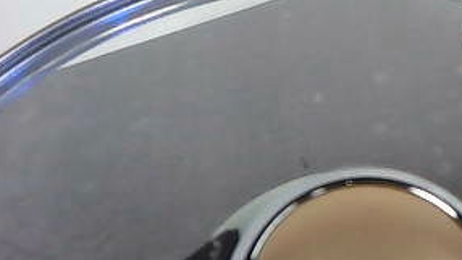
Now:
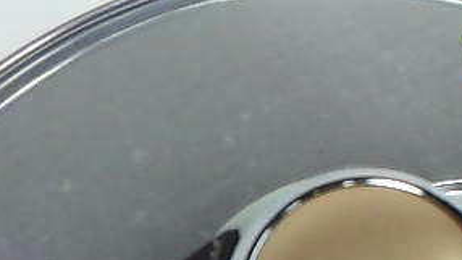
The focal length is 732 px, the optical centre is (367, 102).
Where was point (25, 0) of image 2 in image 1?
out of view
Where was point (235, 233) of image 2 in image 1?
on the gripper
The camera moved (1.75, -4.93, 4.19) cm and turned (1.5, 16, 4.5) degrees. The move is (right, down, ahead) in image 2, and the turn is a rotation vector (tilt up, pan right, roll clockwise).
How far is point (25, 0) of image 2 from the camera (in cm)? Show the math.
Same point in image 1: out of view, so can't triangulate
Depth ≈ 73.9 cm
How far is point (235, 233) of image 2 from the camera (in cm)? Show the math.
Same point in image 1: it moves with the camera, so can't triangulate
Depth ≈ 12.7 cm
